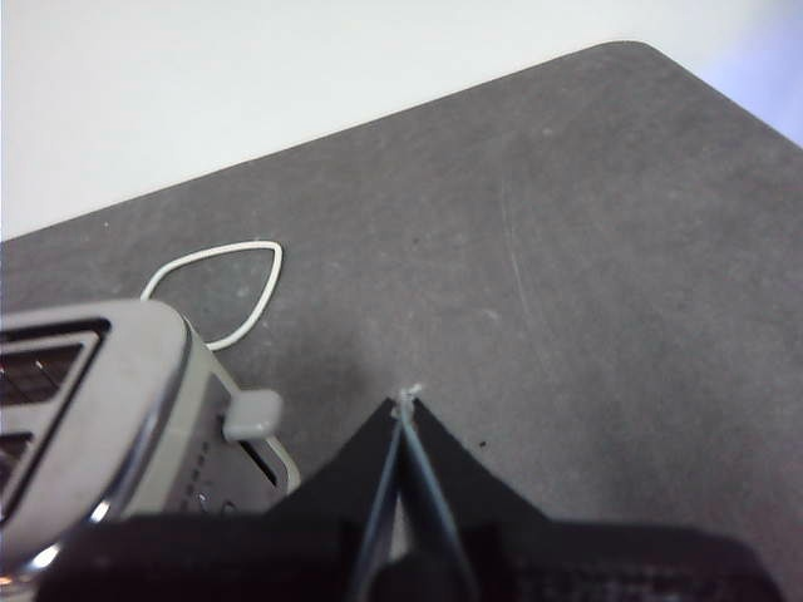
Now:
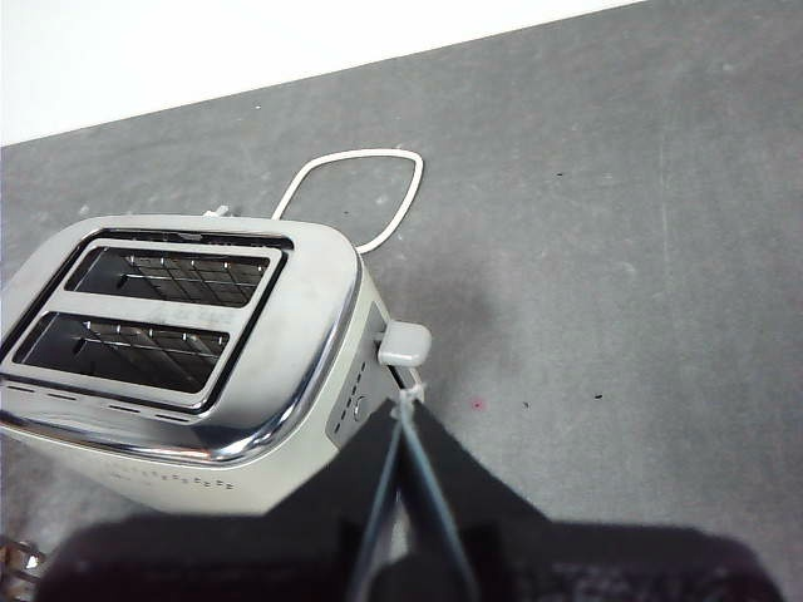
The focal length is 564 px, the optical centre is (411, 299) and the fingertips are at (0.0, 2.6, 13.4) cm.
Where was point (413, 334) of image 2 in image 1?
[263, 402]
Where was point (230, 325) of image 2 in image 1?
[35, 423]
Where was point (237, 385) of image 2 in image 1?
[39, 490]
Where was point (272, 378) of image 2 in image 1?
[81, 472]
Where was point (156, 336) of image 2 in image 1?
out of view
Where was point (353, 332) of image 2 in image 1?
[185, 407]
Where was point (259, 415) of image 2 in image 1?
[64, 519]
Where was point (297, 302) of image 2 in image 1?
[113, 383]
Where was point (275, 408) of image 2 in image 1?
[83, 506]
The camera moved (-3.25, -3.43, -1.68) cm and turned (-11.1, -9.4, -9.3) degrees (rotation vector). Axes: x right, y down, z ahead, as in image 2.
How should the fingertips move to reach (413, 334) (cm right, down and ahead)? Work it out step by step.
In image 1: (263, 402)
Lens distortion: small
Corrected for the turn = (263, 402) rotated by (11.1, 9.4, 9.3) degrees = (354, 274)
Parallax in y = 274 - 334 = -60 px
Pixels from centre = 274 - 299 = -25 px
Depth = (focal length × move down - pixels from centre × move ahead) / parallax = (564 × (-3.43) - (-25) × (-1.68)) / (-60) = (-1934.52 - 42) / (-60) = -1976.52 / (-60) = 32.9 cm
Right of the camera = (x - centre x) × depth / focal length = (413 - 411) × 32.9 / 564 = 0.1 cm
Down from the camera = (y - centre y) × depth / focal length = (334 - 299) × 32.9 / 564 = 2.0 cm
Offset = (right, down, depth) - fingertips = (0.1, 2.0, 32.9) - (0.0, 2.6, 13.4) = (0.1, -0.6, 19.5) cm
Between the fingers? no
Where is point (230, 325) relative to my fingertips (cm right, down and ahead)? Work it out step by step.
In image 1: (35, 423)
Lens distortion: small
Corrected for the turn = (35, 423) rotated by (11.1, 9.4, 9.3) degrees = (155, 257)
Parallax in x = 155 - 230 = -75 px
Pixels from centre = 155 - 411 = -256 px
Depth = (focal length × move right - pixels from centre × move ahead) / parallax = (564 × (-3.25) - (-256) × (-1.68)) / (-75) = (-1833 - 430.08) / (-75) = -2263.08 / (-75) = 30.2 cm
Right of the camera = (x - centre x) × depth / focal length = (230 - 411) × 30.2 / 564 = -9.7 cm
Down from the camera = (y - centre y) × depth / focal length = (325 - 299) × 30.2 / 564 = 1.4 cm
Offset = (right, down, depth) - fingertips = (-9.7, 1.4, 30.2) - (0.0, 2.6, 13.4) = (-9.7, -1.2, 16.8) cm
Between the fingers? no
